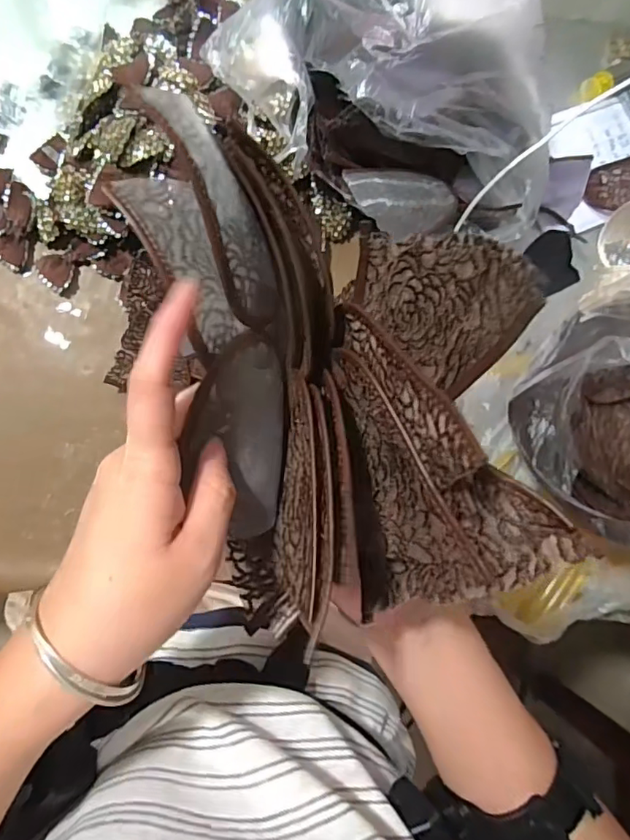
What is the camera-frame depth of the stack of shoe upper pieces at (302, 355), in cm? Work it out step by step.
Edge pixels: (174, 92), (312, 636)
True span across the view ≈ 26.3 cm
Span in pixels = √((312 - 174)² + (636 - 92)²) = 561 px
Focal length ≈ 540 px
Depth = focal length · true span / span in pixels = 540 · 26.3 / 561 = 25.3 cm
